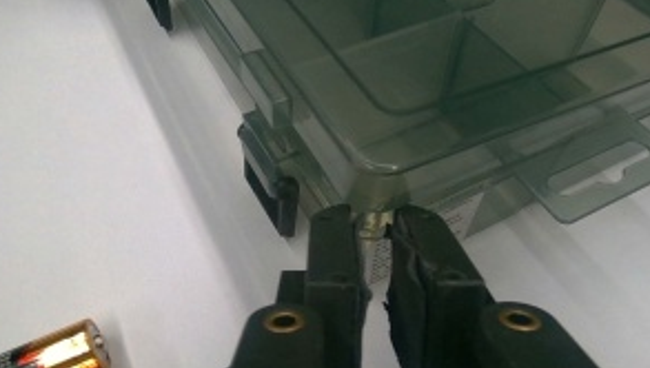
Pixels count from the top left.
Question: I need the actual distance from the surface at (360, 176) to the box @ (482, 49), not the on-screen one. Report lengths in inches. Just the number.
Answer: 2.3

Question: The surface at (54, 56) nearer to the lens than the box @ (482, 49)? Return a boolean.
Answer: False

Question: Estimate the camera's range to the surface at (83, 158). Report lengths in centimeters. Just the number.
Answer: 16.7

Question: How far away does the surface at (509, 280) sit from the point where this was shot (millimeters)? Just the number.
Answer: 139

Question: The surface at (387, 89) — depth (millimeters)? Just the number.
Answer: 98

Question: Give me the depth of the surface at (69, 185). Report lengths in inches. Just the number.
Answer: 6.3

